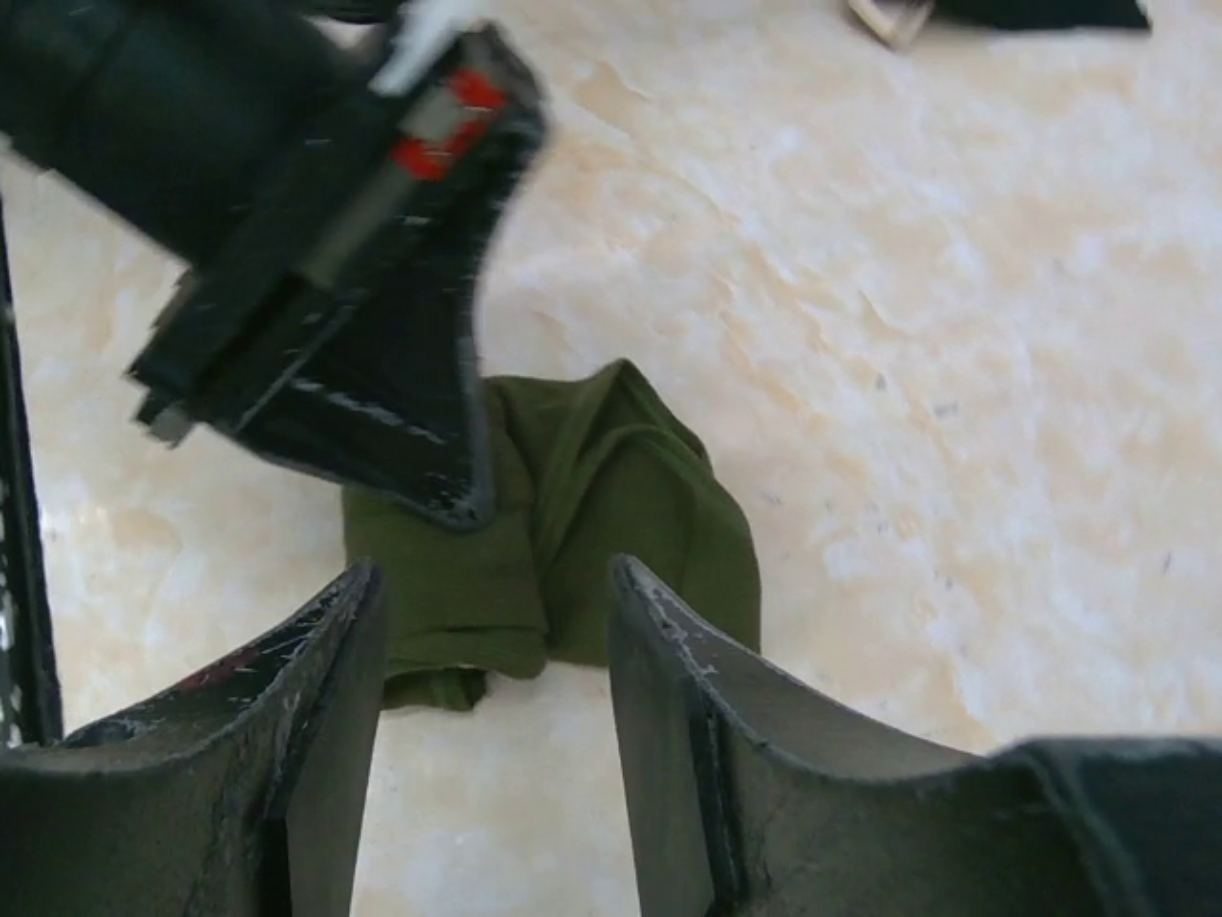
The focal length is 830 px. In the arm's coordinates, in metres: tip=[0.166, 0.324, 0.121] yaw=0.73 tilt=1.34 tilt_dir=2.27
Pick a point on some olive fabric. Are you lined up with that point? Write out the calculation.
Olive fabric: pixel (611, 491)
Going straight down, the gripper lands at: (460, 691)
Gap right in the image ≈ 0.044 m
Gap up in the image ≈ 0.058 m
Image right, in the arm's axes = (cos(yaw), sin(yaw)) = (cos(0.73), sin(0.73)) = (0.745, 0.667)
Image up, in the arm's axes = (-sin(yaw), cos(yaw)) = (-0.667, 0.745)
Move = gap right * image right + gap up * image up = 0.044 * (0.745, 0.667) + 0.058 * (-0.667, 0.745) = (-0.006, 0.073) m
New position = tip + move = (0.166, 0.324) + (-0.006, 0.073) = (0.160, 0.397) m
Length of the move = sqrt((-0.006)^2 + 0.073^2) = 0.073 m
Lined up (within 0.02 m)? 0.073 >= 0.02, so no
